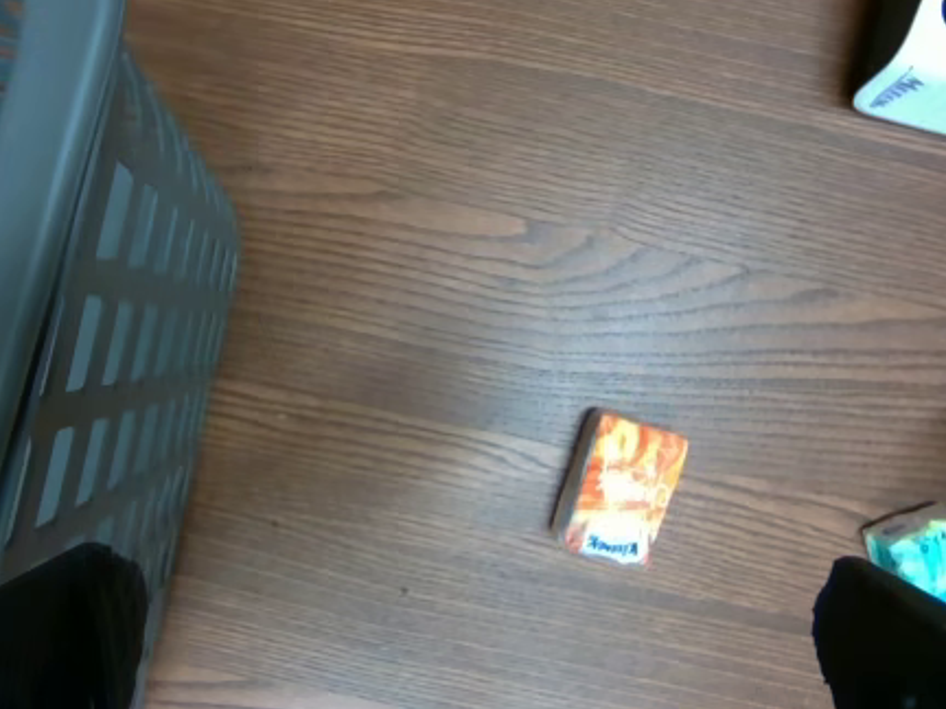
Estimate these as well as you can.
[request] What is the two-direction offset between the gripper axis and the grey plastic basket seen at (3,246)? I need it in meters. Count right and up as positive.
[reply] -0.076, +0.035
[request] need to line the fingers up with the teal packet seen at (923,541), which way, left or right?
[reply] right
[request] How far forward, along the gripper's axis, is the teal packet seen at (923,541) from the tips of the jaws? I need it in meters.
[reply] 0.222
[request] From the fingertips, how far forward (along the gripper axis) is the grey plastic basket seen at (3,246)? I need it in meters.
[reply] 0.039
